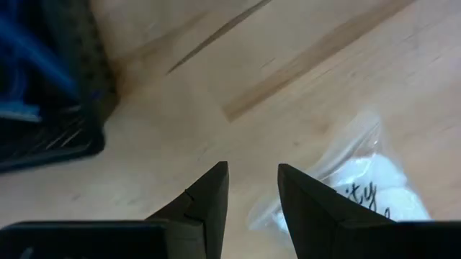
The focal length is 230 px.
distance from camera to the bag seen at (367, 183): 15.2 cm
the bag seen at (367, 183) left/right from fingers: right by 7.9 cm
